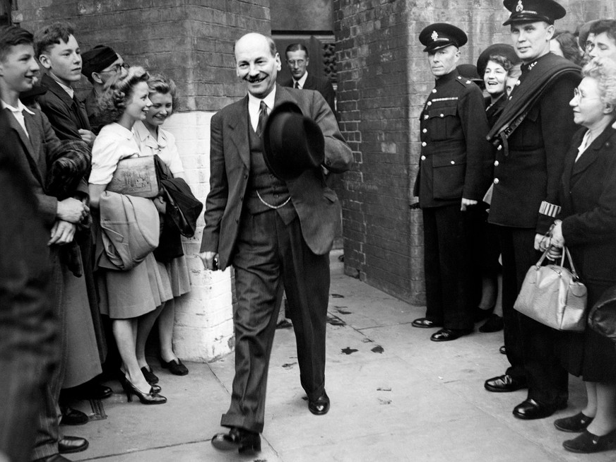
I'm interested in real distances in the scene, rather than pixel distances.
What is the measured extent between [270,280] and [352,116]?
366cm

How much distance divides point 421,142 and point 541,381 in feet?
8.02

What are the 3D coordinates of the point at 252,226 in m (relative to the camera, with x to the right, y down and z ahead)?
(-0.30, -0.02, 4.01)

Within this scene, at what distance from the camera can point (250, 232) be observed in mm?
4016

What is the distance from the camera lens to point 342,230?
870 centimetres

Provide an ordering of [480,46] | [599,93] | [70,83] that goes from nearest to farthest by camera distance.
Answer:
1. [599,93]
2. [70,83]
3. [480,46]

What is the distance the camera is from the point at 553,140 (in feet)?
13.8

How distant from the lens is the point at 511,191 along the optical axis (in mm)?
4450

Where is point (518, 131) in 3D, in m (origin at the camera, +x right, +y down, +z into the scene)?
(1.23, -0.58, 4.38)

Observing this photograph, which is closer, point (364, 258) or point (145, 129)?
point (145, 129)

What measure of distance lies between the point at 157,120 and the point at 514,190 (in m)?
2.30

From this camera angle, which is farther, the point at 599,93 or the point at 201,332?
the point at 201,332

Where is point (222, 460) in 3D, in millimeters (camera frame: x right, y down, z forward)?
(-430, 1158, 3802)

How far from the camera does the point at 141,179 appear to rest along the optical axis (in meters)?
4.52

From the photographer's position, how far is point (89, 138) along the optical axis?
4.56 m

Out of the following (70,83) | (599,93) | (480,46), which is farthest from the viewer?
(480,46)

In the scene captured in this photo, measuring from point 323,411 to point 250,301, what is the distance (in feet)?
2.78

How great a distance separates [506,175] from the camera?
4.51 metres

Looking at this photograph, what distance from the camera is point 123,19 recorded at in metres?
5.14

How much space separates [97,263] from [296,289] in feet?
4.17

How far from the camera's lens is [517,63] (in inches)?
220

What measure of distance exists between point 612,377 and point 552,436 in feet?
1.58

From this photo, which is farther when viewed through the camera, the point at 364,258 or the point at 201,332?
the point at 364,258
